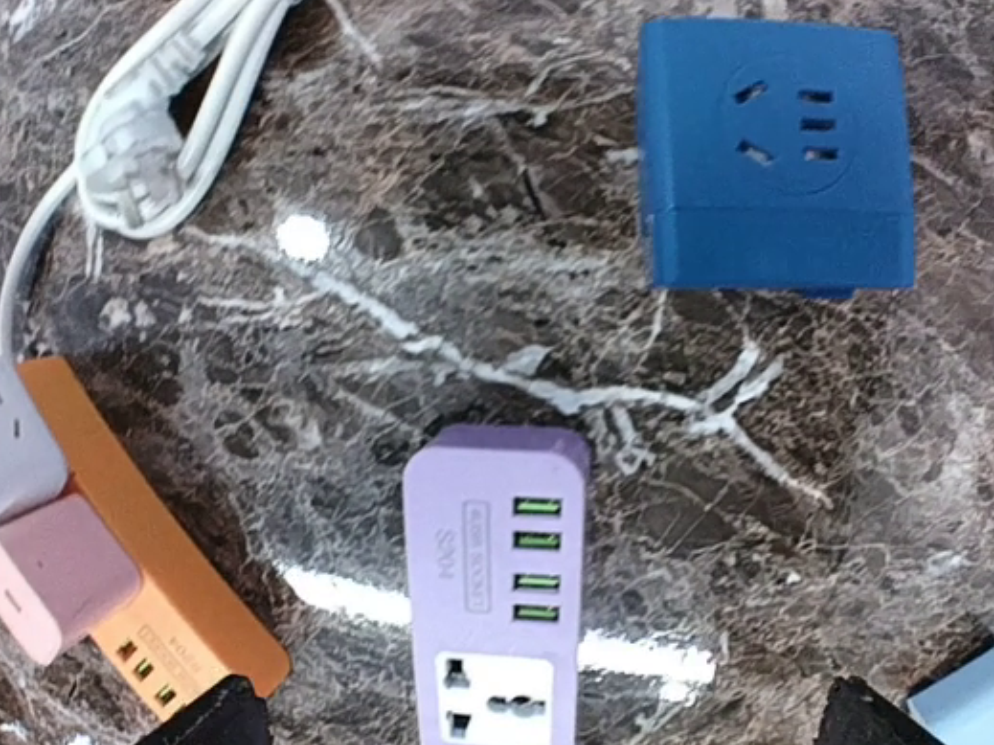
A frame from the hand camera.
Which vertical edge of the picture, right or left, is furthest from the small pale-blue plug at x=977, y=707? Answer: left
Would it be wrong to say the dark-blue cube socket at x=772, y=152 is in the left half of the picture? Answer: yes
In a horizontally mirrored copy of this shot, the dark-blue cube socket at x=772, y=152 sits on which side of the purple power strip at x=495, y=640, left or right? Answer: left
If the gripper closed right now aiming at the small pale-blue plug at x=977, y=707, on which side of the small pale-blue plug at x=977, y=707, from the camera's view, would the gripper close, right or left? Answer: left
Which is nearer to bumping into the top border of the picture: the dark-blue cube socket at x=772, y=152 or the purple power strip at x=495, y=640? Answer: the dark-blue cube socket
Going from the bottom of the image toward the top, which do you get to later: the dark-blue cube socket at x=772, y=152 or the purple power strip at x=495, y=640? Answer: the dark-blue cube socket
